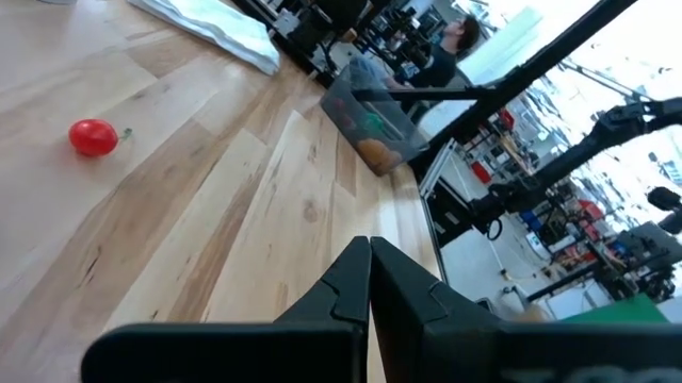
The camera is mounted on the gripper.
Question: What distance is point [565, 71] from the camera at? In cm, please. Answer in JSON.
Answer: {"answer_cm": 423}

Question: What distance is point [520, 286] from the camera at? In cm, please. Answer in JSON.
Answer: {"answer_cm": 419}

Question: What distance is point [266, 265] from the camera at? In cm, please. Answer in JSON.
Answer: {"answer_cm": 29}

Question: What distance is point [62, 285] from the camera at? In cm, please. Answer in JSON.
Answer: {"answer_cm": 17}

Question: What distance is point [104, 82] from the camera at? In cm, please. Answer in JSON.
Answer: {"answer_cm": 28}

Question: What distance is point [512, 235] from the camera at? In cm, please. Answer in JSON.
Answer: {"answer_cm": 502}

